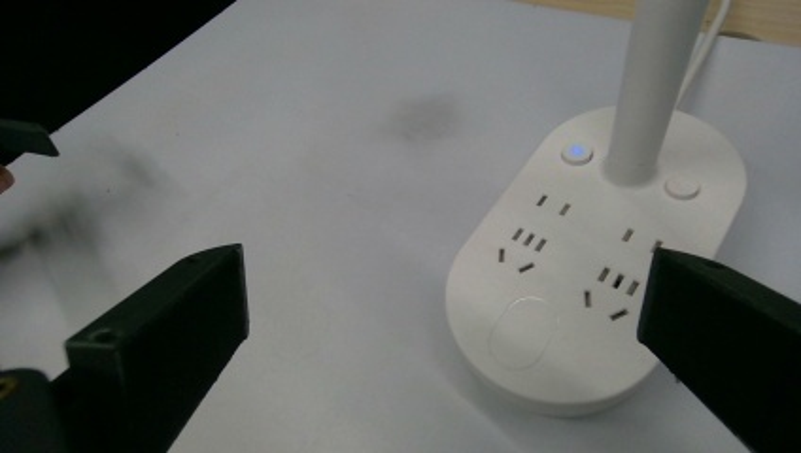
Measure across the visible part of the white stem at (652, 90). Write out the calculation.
Actual span ≈ 2.2 cm
Edges: (622, 83), (677, 96)
Span in pixels = √((677 - 622)² + (96 - 83)²) = 57 px
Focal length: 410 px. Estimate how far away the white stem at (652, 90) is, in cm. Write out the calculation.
Distance = focal length · actual span / span in pixels = 410 · 2.2 / 57 = 15.8 cm
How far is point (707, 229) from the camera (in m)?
0.182
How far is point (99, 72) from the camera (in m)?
0.578
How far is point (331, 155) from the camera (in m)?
0.325
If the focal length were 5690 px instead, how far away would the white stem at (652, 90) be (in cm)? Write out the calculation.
Distance = focal length · actual span / span in pixels = 5690 · 2.2 / 57 = 219.6 cm
